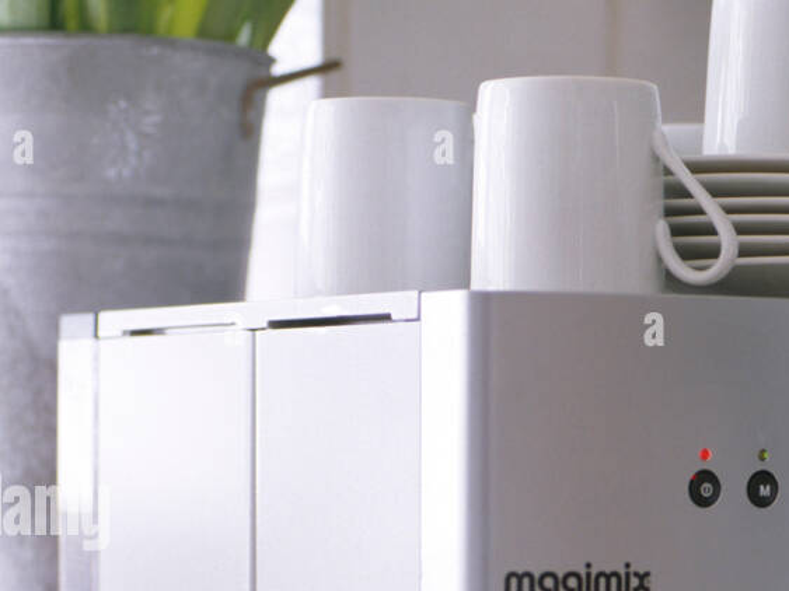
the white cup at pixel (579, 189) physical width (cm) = 8
